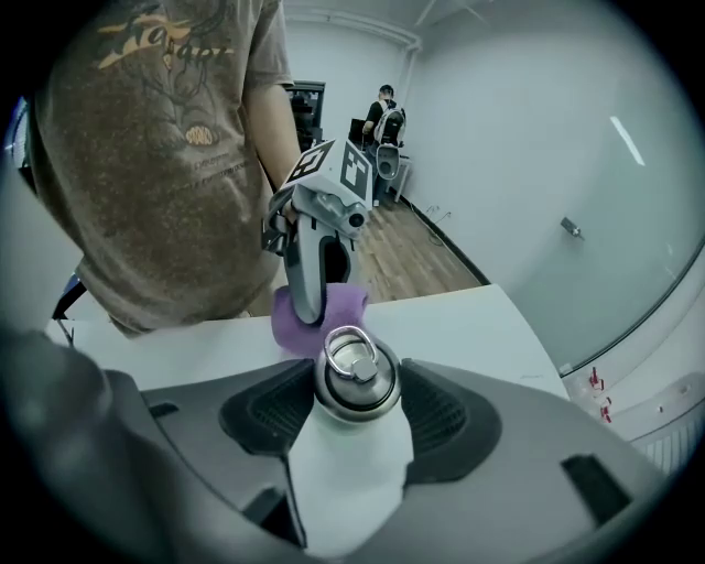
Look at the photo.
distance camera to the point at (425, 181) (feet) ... 7.5
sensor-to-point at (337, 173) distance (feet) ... 0.5
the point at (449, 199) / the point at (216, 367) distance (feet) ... 8.3
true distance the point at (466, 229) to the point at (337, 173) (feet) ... 7.0
